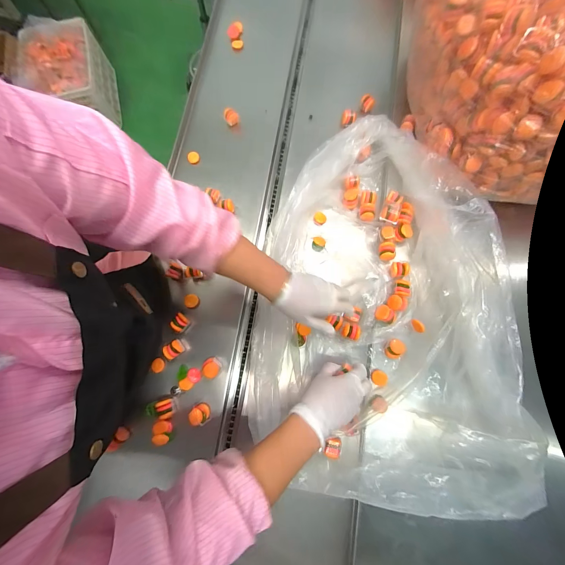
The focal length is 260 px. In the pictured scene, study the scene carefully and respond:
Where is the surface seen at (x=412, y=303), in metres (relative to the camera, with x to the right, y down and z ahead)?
(0.251, 0.040, 0.512)

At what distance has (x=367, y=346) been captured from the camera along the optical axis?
512 millimetres

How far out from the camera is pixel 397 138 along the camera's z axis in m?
0.550

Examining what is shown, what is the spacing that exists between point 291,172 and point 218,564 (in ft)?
2.079

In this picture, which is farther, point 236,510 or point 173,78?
point 173,78

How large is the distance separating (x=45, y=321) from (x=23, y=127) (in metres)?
0.149

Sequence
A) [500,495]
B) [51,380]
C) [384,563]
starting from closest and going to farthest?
[51,380], [500,495], [384,563]

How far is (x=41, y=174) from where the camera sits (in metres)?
0.215

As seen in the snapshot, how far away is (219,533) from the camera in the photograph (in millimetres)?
282

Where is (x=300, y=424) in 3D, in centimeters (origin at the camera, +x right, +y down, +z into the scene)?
(2.5, 20.1, 37.4)

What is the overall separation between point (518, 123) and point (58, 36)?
1957 mm

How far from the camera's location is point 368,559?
0.767 m

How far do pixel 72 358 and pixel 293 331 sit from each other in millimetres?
363

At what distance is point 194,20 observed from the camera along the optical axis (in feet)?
5.727

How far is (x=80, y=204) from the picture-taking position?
0.252 meters

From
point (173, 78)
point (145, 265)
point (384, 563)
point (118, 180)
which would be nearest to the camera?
point (118, 180)

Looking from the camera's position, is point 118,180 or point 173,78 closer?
point 118,180

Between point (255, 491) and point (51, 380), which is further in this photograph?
point (255, 491)

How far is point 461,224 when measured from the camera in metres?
0.429

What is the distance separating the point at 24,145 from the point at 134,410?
46.5cm

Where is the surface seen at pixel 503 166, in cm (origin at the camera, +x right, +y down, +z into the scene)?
(37.3, -19.5, 44.6)

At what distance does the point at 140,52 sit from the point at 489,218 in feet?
7.437

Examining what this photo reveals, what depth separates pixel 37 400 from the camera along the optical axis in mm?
211
